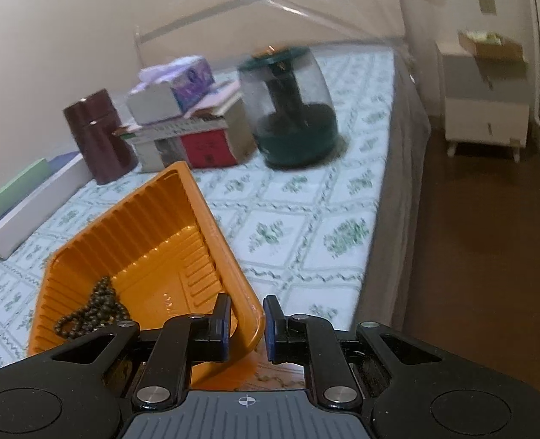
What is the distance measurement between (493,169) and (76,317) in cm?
150.1

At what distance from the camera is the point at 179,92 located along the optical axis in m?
0.442

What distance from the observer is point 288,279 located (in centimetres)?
28.2

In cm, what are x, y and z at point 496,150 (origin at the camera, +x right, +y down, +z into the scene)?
(109.2, -33.2, 122.6)

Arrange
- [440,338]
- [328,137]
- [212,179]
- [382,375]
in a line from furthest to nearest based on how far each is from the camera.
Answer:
[440,338] > [212,179] > [328,137] > [382,375]

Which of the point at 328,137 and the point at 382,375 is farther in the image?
the point at 328,137

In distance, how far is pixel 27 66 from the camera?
1085 millimetres

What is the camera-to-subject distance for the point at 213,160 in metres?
0.499

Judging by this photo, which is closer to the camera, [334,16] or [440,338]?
[440,338]

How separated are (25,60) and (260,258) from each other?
5.311 ft

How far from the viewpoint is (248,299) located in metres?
0.147

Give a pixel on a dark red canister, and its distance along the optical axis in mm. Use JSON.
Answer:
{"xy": [98, 140], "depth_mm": 566}

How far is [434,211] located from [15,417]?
1.232 m

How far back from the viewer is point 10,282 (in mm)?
397

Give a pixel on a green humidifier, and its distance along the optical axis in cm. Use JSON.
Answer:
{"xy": [290, 110], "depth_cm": 39.2}

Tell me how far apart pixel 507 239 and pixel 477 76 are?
628mm

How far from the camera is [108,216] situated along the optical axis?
299mm

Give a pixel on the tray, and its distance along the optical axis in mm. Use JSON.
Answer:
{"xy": [145, 229], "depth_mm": 306}

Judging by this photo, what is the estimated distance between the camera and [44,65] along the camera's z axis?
1174mm

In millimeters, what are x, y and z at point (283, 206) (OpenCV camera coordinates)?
(16, -16, 373)

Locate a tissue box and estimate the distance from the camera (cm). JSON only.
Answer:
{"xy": [179, 110], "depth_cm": 44.9}

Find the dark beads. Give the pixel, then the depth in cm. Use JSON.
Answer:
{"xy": [94, 311], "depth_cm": 23.6}
